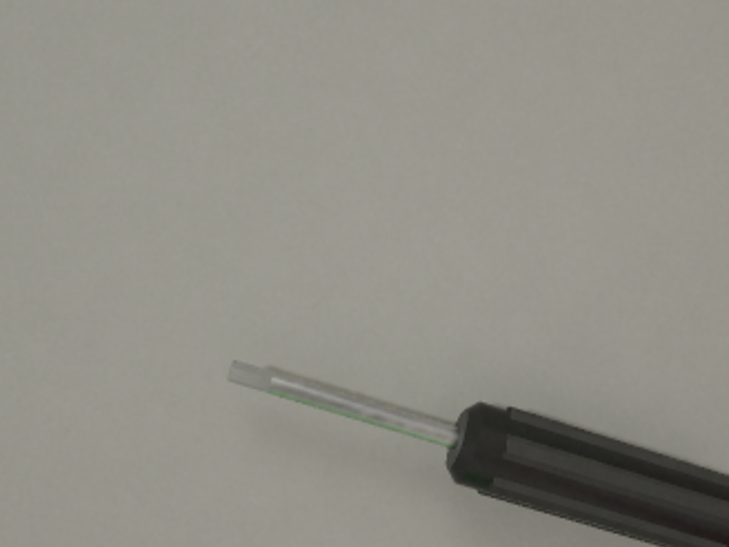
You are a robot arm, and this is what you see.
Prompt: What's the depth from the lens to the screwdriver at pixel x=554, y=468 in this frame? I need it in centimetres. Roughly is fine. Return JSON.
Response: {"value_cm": 19}

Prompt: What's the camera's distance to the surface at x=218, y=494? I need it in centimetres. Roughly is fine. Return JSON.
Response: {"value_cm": 21}

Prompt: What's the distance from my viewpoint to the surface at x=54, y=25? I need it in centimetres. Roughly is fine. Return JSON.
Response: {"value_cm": 20}

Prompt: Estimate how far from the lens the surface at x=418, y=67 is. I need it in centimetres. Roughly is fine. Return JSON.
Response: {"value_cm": 20}

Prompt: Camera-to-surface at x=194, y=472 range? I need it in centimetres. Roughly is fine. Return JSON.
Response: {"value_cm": 21}

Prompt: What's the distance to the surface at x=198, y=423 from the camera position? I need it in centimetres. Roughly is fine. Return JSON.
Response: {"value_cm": 21}

